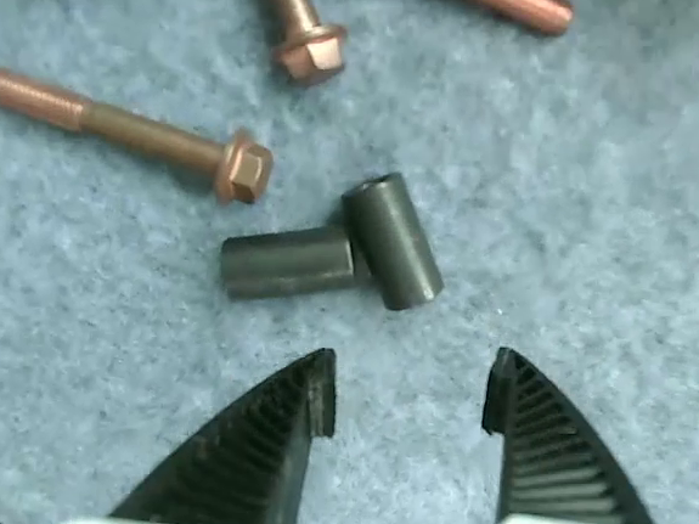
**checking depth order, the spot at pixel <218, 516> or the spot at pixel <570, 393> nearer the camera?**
spot at pixel <218, 516>

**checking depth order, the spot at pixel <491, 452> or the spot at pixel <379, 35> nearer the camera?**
spot at pixel <379, 35>

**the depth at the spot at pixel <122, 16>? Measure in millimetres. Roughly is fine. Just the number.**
145

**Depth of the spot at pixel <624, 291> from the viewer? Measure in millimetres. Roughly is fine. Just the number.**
160

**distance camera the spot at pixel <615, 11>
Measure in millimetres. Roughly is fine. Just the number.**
143

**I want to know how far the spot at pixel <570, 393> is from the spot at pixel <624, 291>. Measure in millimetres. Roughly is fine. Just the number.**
36

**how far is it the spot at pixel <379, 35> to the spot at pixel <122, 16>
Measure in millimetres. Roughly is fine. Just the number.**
67

